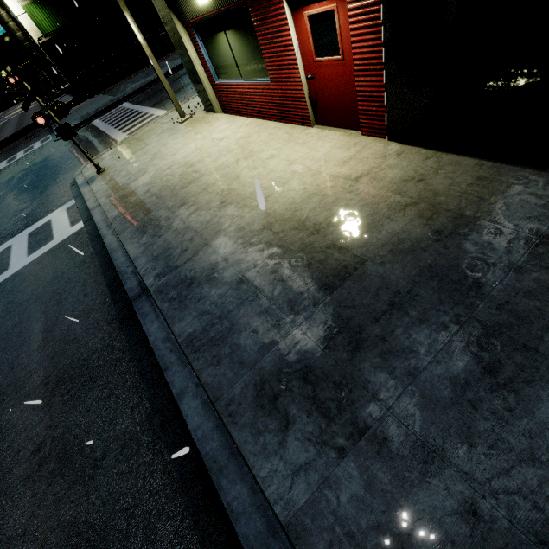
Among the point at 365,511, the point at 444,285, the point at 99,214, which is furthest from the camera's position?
the point at 99,214

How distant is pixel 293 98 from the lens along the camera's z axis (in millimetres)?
6636

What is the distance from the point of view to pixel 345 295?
333 cm

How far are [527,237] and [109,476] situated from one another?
5399 millimetres

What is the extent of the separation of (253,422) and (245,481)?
0.47 metres

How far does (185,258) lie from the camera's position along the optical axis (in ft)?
16.1

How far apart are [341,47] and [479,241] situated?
4242 mm

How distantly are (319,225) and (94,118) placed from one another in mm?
22830

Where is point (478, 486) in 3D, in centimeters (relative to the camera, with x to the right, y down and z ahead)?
(145, 151, 197)

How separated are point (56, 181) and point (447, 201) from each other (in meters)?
15.1

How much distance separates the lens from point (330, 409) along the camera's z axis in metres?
2.60

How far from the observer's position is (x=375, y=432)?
237 centimetres

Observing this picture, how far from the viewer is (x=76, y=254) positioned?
278 inches

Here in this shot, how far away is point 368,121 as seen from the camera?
541 centimetres

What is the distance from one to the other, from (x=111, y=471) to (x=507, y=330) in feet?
14.5

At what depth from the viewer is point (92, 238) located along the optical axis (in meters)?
7.21

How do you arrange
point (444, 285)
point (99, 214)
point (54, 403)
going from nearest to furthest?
1. point (444, 285)
2. point (54, 403)
3. point (99, 214)

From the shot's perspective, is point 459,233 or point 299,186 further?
point 299,186

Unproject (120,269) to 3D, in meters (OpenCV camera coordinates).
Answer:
(-2.97, -0.10, 5.36)

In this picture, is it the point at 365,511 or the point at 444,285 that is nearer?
the point at 365,511

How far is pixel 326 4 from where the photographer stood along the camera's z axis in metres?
4.66

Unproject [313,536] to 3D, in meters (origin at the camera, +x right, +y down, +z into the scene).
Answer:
(0.29, 1.98, 2.09)

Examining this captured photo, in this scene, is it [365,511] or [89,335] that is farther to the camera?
[89,335]
